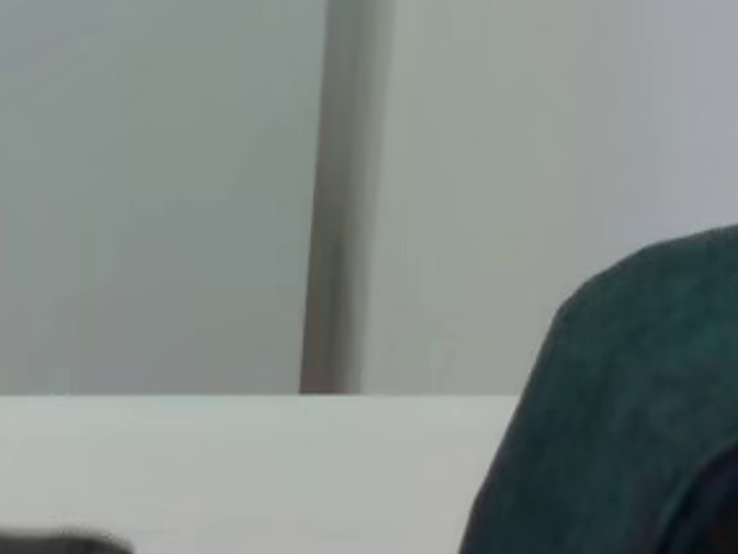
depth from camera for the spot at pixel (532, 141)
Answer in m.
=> It's roughly 0.880 m from the lens.
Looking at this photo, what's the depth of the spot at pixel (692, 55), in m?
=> I'd say 0.737 m.
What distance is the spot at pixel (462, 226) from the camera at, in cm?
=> Around 96.8 cm.
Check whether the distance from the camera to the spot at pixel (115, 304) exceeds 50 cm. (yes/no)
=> yes
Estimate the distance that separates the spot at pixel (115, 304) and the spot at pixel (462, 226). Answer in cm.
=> Roughly 27.6 cm in a straight line.
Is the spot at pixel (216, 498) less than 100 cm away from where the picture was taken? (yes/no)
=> yes
